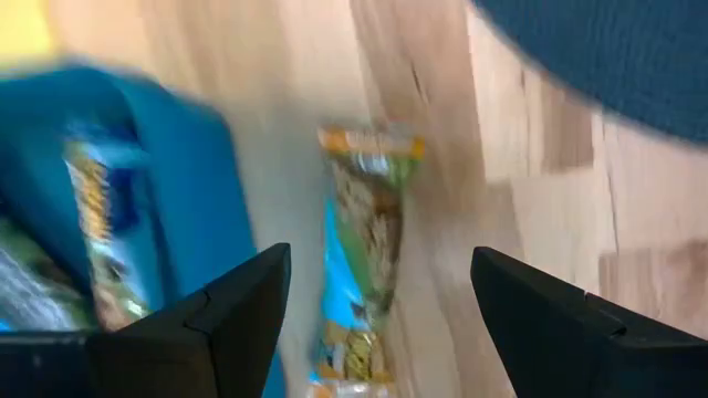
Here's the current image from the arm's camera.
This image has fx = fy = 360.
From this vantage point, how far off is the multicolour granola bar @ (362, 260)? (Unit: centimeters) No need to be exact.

Approximately 15cm

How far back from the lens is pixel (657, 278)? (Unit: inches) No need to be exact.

Approximately 6in

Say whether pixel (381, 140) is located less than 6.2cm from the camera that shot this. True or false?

False

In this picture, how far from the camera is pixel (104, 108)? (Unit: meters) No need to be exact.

Approximately 0.15m

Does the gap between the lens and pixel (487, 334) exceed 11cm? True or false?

True

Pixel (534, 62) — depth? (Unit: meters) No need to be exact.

Approximately 0.14m

